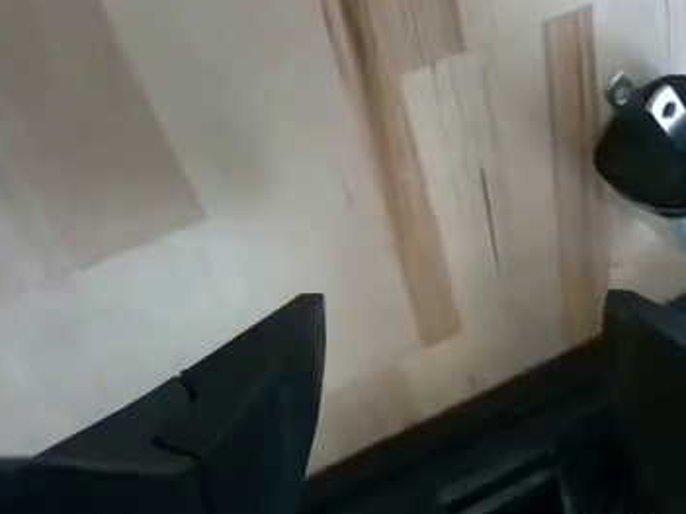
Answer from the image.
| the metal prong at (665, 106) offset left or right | 3.8 centimetres to the right. |
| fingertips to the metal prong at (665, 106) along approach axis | 2.9 centimetres. |
